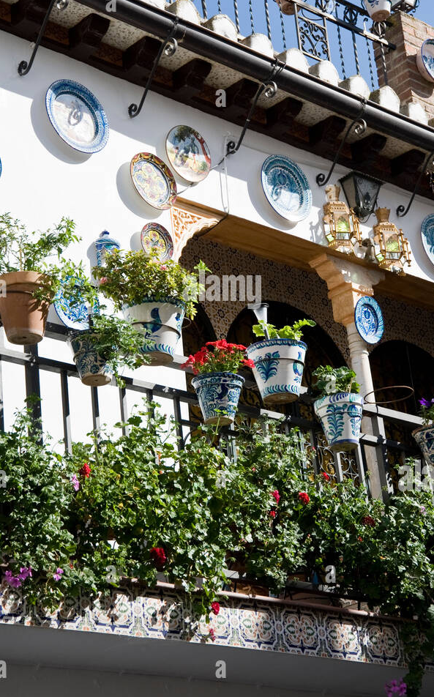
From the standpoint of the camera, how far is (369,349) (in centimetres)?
1045

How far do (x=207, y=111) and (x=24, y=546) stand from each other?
4.39 meters

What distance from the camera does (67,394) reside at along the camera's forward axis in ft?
22.1

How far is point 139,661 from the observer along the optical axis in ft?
21.6

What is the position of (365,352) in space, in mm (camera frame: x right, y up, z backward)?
(1099, -30, -9529)

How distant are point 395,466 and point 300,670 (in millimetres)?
2111

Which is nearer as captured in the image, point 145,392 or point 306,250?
point 145,392

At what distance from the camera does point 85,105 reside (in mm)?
8388

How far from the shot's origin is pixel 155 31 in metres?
8.42

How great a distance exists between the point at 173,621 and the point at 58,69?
3.84 metres

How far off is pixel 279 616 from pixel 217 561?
2.01 ft

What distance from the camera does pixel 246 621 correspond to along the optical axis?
6.61m

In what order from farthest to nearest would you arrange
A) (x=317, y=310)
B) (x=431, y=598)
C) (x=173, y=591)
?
(x=317, y=310) > (x=431, y=598) > (x=173, y=591)

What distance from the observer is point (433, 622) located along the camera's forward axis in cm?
736

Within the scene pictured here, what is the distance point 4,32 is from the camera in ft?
26.5

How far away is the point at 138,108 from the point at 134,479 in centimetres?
328

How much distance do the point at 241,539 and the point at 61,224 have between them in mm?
2304

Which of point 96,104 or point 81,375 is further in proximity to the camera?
point 96,104

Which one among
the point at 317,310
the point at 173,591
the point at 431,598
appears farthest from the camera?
the point at 317,310

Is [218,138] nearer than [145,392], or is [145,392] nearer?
[145,392]

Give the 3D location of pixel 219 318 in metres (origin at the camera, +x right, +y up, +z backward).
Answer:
(0.02, 0.25, -10.41)

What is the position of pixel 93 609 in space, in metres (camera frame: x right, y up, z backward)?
(-0.57, -1.20, -5.96)

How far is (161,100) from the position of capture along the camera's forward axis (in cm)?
890
